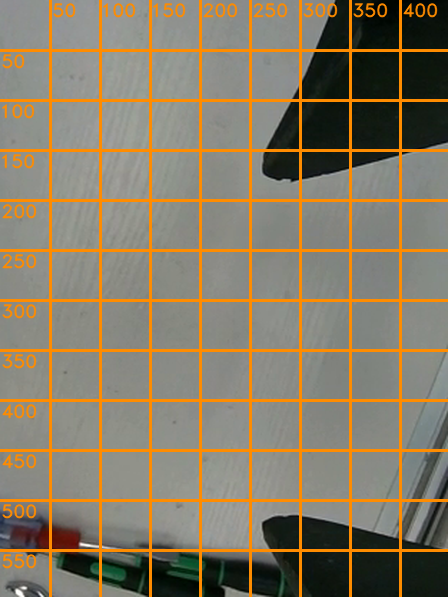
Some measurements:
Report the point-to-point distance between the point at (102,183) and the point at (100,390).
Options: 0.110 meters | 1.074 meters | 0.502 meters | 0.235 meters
0.110 meters
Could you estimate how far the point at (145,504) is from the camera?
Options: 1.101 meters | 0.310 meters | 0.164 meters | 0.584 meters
0.310 meters
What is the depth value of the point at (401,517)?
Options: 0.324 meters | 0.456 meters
0.324 meters
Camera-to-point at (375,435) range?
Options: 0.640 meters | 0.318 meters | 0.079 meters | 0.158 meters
0.318 meters
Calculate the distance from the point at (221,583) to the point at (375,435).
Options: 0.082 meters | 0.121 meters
0.121 meters
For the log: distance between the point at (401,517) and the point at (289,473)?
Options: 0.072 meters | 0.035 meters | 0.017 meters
0.072 meters
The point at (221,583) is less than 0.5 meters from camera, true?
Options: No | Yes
Yes
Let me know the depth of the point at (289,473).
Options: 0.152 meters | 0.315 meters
0.315 meters
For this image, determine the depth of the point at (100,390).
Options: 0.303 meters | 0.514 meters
0.303 meters
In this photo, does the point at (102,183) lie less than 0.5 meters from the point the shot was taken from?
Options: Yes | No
Yes
